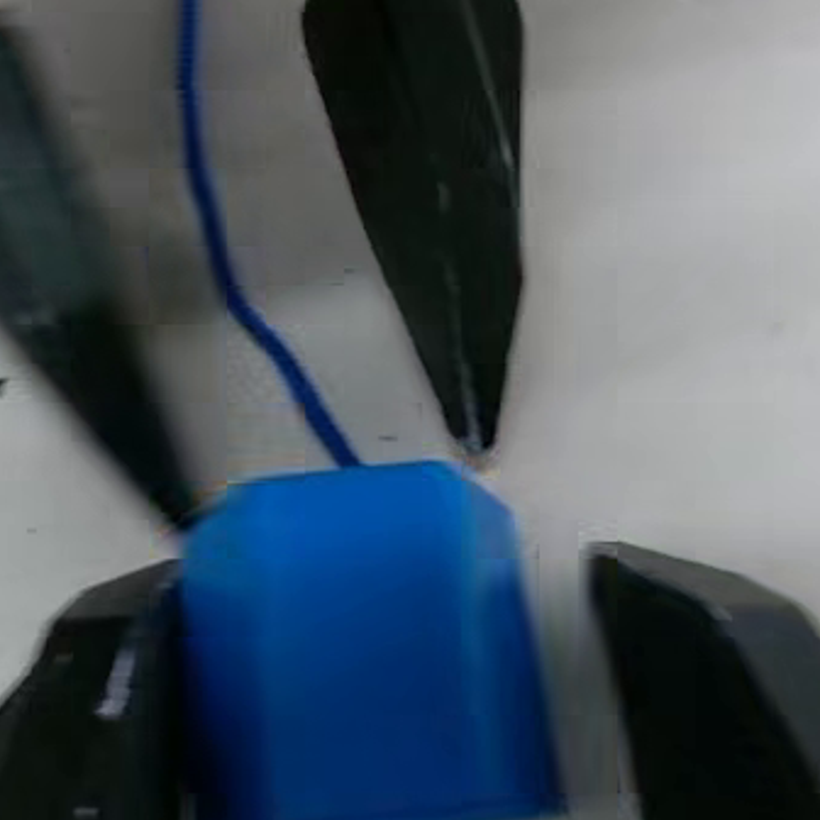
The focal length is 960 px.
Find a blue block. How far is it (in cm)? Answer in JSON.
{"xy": [362, 660], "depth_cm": 7.7}
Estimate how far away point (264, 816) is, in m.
0.075
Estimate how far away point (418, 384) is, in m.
0.110
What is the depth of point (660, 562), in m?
0.087
